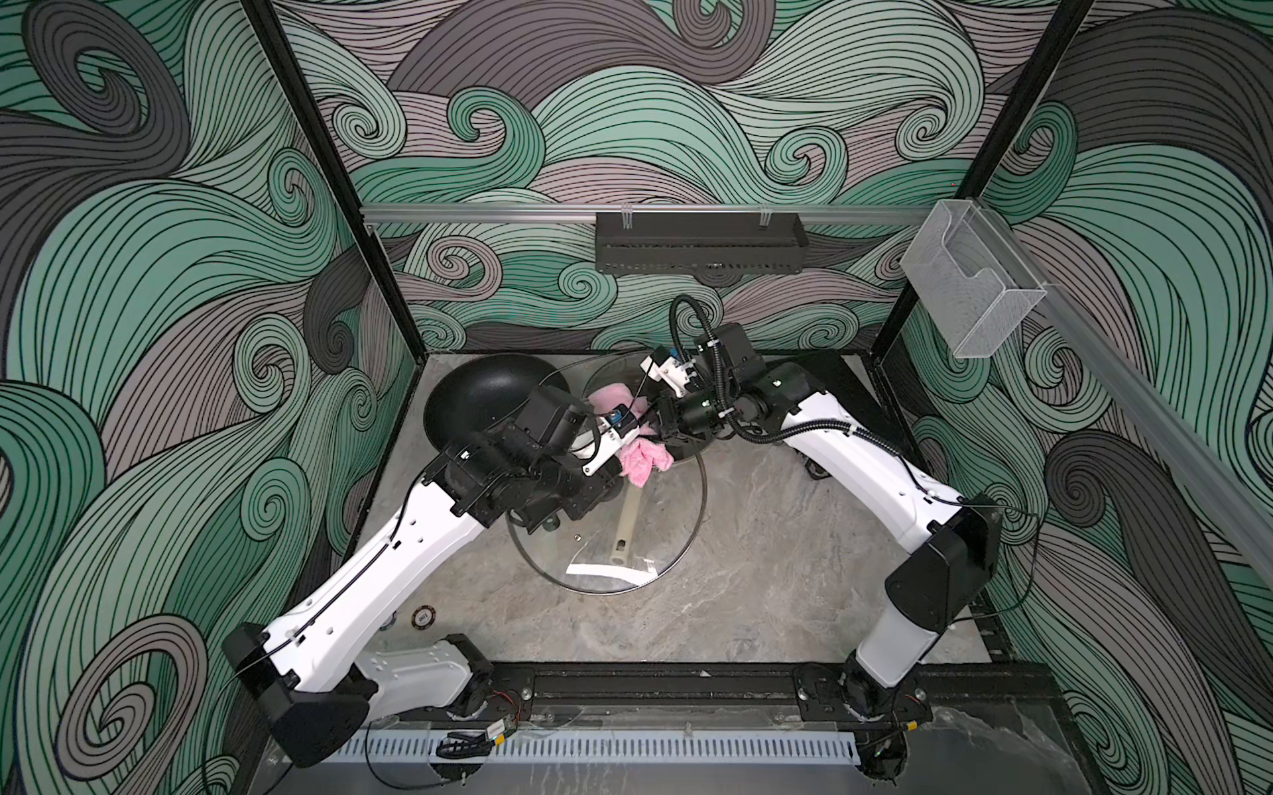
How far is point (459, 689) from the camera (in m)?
0.62
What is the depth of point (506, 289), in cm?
113.7
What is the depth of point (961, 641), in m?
0.80
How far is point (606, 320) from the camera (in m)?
1.20
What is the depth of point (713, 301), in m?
1.18
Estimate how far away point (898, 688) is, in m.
0.63
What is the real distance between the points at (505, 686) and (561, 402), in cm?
52.7
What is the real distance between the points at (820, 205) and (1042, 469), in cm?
61.2
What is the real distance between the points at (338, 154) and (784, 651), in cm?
117.9
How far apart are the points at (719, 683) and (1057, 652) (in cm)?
53.5
